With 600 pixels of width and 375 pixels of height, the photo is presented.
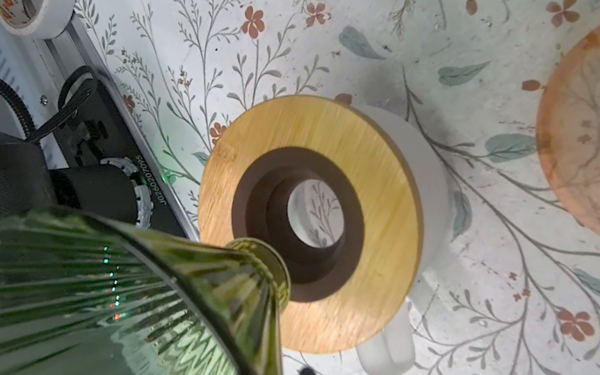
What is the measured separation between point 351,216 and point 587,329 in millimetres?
148

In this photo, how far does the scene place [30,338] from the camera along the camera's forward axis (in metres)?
0.11

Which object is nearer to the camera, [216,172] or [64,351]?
[64,351]

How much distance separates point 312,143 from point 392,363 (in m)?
0.15

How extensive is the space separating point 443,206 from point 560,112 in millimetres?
72

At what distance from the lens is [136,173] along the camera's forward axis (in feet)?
1.10

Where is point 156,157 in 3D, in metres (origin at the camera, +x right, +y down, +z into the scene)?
(-0.115, -0.023, 0.334)

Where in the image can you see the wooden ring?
[381,186]

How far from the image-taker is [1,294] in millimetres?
103

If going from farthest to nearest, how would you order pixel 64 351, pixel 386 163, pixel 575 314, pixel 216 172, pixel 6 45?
1. pixel 6 45
2. pixel 575 314
3. pixel 216 172
4. pixel 386 163
5. pixel 64 351

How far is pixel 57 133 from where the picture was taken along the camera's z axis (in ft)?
1.21

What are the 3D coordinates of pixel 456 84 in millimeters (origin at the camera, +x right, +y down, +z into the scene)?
(85, -54, 234)

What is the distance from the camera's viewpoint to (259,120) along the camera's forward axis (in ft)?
0.59

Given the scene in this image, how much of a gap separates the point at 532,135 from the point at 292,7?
0.16m

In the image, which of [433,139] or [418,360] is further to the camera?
[418,360]

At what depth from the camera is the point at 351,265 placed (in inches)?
6.65

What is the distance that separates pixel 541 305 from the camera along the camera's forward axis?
0.763 feet

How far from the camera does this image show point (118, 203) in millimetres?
309
